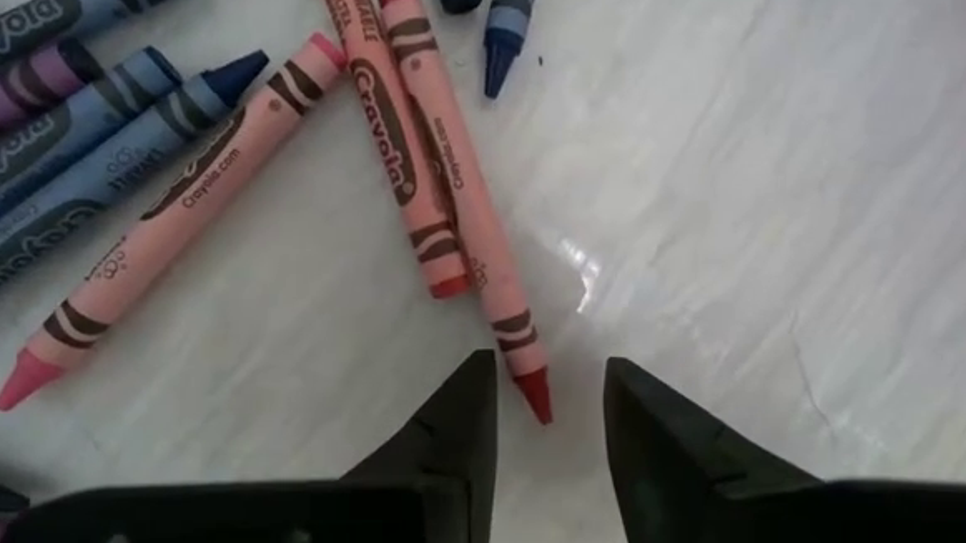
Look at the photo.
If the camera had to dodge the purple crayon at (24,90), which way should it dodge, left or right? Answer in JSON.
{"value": "right"}
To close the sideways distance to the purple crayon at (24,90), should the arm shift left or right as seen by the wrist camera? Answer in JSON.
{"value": "left"}
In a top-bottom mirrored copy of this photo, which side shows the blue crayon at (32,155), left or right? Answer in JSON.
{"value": "left"}
